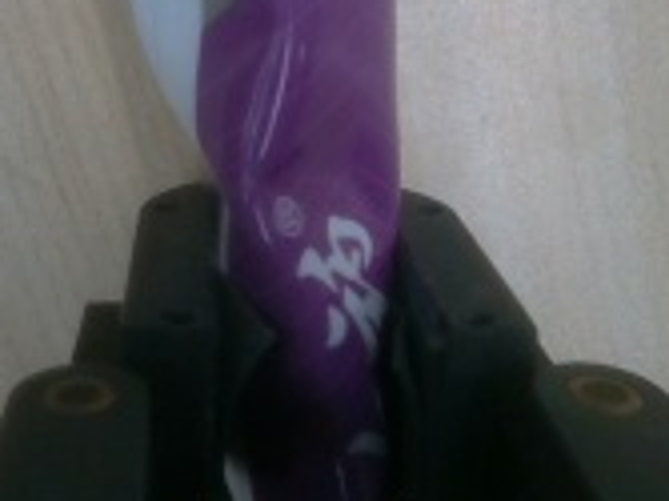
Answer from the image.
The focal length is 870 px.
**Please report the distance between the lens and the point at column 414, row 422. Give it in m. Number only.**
0.077

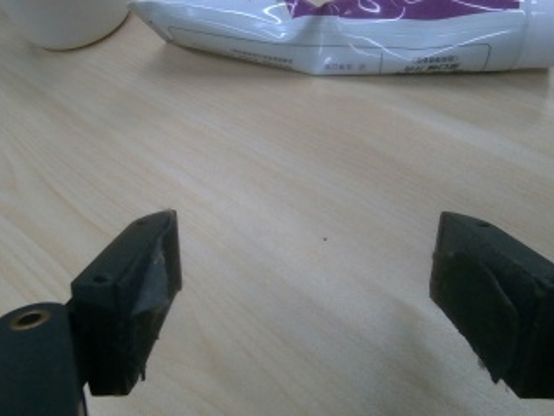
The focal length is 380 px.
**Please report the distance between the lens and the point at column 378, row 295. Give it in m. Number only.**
0.130

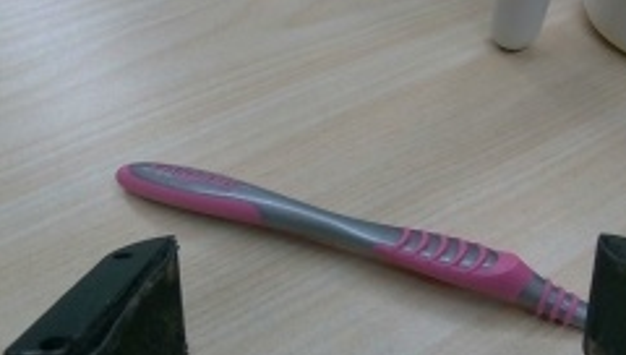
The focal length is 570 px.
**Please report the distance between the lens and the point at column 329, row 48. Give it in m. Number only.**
0.211

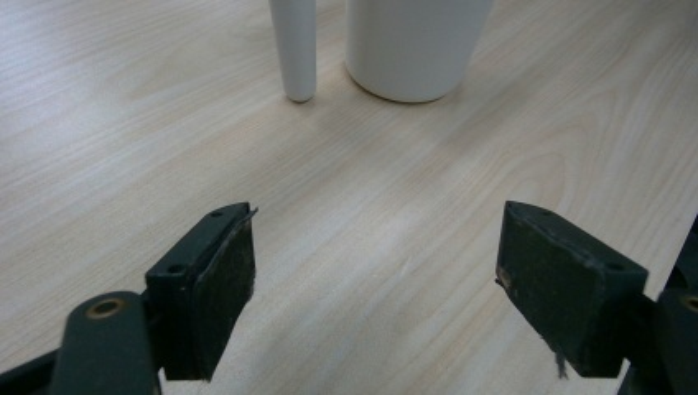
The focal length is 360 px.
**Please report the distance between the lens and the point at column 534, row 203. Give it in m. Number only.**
0.166

